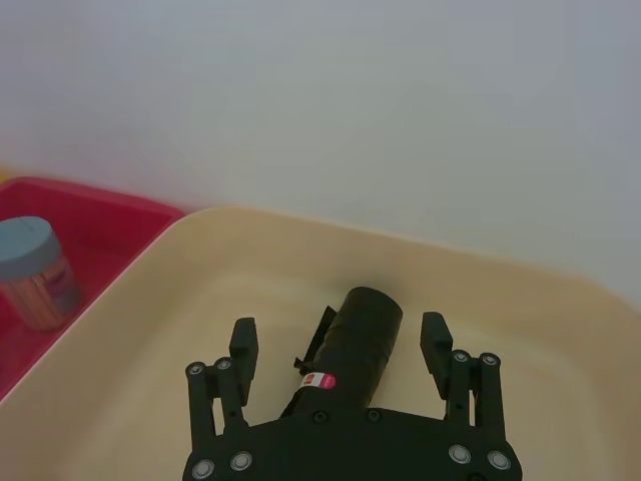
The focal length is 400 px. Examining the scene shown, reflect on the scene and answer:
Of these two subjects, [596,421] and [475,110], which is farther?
[596,421]

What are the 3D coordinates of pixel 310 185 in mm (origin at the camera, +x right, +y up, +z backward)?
(-8, 43, -316)

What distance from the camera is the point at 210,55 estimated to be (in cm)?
27.3

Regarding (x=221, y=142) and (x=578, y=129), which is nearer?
(x=578, y=129)

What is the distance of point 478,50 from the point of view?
233mm

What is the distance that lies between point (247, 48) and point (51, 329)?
0.872 ft

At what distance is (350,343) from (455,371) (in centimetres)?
14.2

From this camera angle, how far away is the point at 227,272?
367 millimetres

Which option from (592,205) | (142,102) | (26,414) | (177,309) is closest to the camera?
(26,414)

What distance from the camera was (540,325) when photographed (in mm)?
322

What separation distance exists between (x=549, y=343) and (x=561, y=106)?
19.4 centimetres

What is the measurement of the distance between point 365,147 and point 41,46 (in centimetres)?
26.0

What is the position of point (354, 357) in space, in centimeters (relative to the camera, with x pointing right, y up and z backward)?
(2.3, -8.0, -27.0)

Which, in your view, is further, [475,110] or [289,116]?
[289,116]

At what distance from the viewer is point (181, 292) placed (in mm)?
337

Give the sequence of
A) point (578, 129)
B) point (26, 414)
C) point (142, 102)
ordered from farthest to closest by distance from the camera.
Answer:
point (142, 102) → point (578, 129) → point (26, 414)

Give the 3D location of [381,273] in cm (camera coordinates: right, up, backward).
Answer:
(5.1, -2.8, -33.7)

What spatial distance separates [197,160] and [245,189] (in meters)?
0.046

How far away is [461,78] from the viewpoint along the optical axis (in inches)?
9.59

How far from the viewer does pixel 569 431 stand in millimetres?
284

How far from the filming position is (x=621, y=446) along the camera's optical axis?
259mm

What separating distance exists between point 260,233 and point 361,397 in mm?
161

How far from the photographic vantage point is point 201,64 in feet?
0.913
